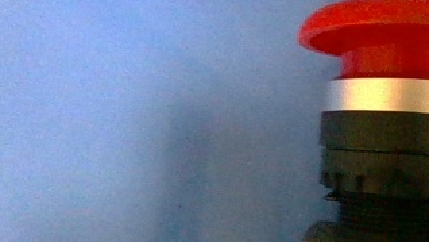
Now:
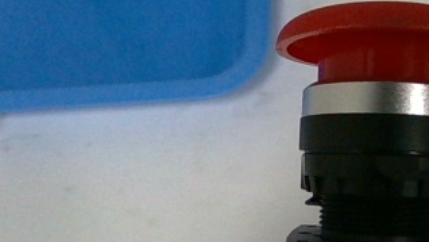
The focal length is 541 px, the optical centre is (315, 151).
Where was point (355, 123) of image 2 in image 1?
moved
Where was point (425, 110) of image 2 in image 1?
moved
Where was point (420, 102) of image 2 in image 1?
moved
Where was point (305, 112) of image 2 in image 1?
moved
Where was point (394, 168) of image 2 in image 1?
moved
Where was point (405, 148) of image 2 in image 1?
moved
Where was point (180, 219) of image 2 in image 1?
out of view
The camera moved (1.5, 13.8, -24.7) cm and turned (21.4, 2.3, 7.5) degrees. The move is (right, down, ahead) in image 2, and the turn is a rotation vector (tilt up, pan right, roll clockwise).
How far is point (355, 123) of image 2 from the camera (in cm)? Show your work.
In image 1: it moved, so can't triangulate
Depth ≈ 8.1 cm
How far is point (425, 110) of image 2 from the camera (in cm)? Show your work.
In image 1: it moved, so can't triangulate
Depth ≈ 8.1 cm
